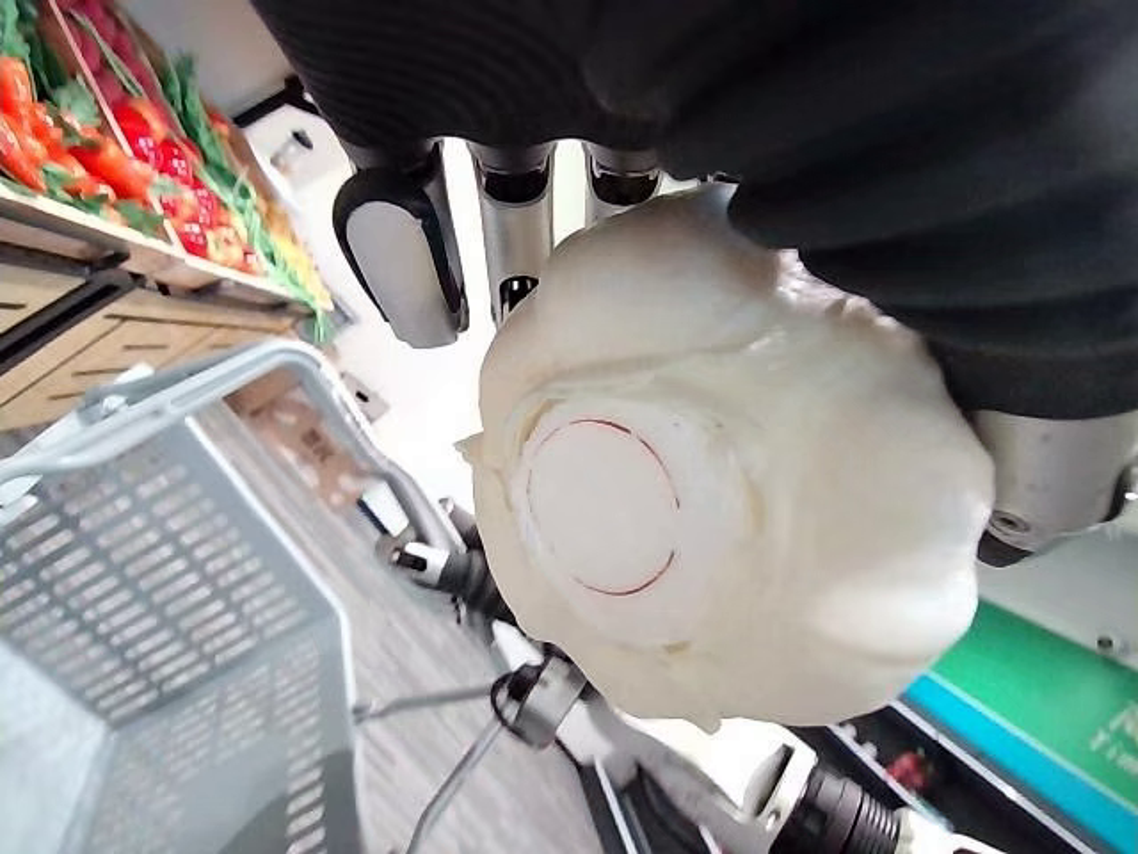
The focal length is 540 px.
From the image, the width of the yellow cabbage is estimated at 90 mm.
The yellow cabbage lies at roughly 83 mm from the camera.
